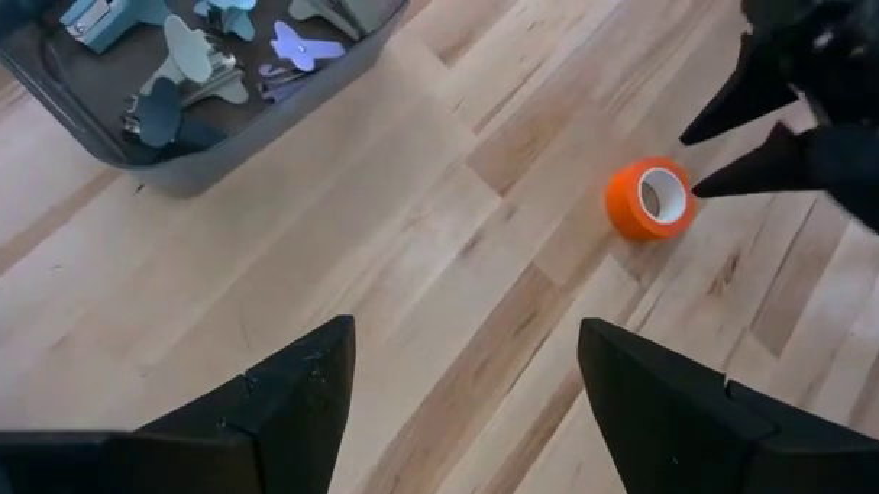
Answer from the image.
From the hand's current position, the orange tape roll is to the right.
